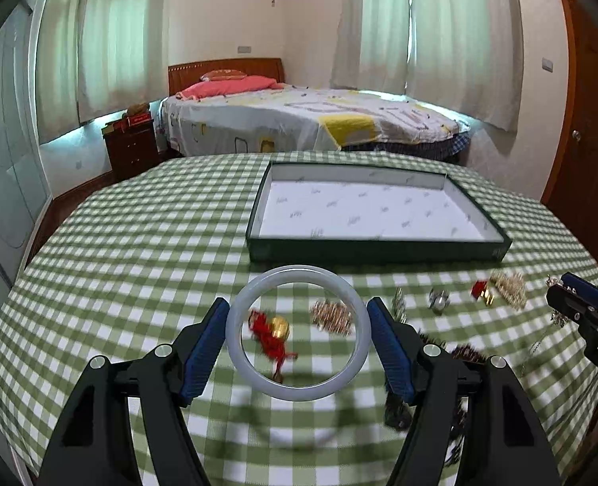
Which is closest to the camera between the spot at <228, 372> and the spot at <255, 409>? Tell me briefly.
Looks like the spot at <255, 409>.

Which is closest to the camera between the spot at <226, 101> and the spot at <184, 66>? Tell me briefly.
Looks like the spot at <226, 101>.

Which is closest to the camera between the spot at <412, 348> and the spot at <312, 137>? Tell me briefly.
Looks like the spot at <412, 348>.

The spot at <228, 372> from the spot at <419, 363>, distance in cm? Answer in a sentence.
That's roughly 14.1 centimetres.

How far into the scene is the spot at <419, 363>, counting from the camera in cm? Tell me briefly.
About 6.6 centimetres from the camera.

